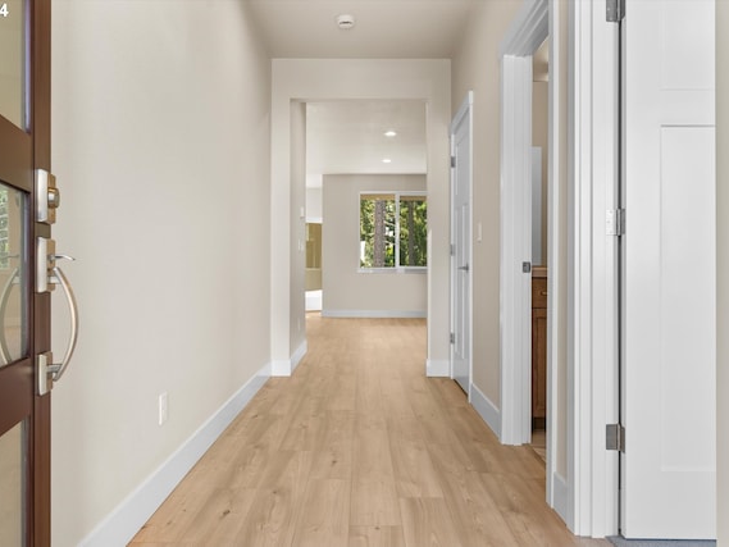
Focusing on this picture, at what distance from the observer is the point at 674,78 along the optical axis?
1.70 metres

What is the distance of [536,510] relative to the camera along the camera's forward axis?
1.92 metres

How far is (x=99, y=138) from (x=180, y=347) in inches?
38.0

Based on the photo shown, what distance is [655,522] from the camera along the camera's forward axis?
1701 mm

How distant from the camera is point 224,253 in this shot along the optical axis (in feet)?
9.56

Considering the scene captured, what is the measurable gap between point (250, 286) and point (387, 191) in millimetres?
6230

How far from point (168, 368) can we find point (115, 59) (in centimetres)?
111

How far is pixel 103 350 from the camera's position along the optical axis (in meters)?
1.52

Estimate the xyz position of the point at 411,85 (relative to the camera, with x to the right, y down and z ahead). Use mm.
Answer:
(396, -1575, 4394)

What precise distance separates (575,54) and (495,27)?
132 cm

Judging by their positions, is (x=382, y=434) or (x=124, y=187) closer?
(x=124, y=187)

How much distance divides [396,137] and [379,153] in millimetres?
910

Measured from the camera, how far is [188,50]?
229cm

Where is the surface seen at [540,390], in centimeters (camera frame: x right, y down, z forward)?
(93, 62, 280)

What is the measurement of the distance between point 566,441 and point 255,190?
2.68 m

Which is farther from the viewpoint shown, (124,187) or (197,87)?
(197,87)

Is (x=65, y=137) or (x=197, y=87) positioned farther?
(x=197, y=87)

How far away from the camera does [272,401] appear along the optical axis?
3499mm

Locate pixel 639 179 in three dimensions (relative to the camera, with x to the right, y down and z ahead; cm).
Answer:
(89, -30, 170)

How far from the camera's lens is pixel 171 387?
207cm

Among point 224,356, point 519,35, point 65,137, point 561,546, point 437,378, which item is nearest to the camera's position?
point 65,137

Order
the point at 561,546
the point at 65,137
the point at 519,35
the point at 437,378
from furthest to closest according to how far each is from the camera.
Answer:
1. the point at 437,378
2. the point at 519,35
3. the point at 561,546
4. the point at 65,137

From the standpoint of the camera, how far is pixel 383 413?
322cm
